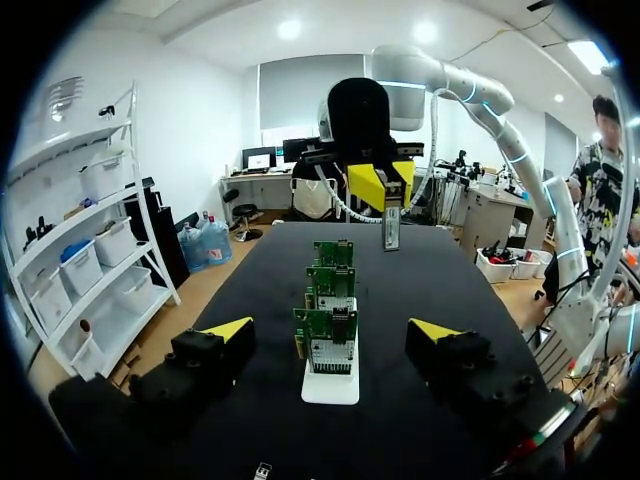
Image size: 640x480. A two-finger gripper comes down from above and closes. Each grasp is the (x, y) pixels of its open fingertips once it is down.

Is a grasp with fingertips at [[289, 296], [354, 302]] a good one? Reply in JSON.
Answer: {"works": false, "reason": "misses"}

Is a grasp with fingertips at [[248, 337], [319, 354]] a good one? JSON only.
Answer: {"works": false, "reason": "misses"}

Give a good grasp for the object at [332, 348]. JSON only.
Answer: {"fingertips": [[286, 324], [366, 331]]}

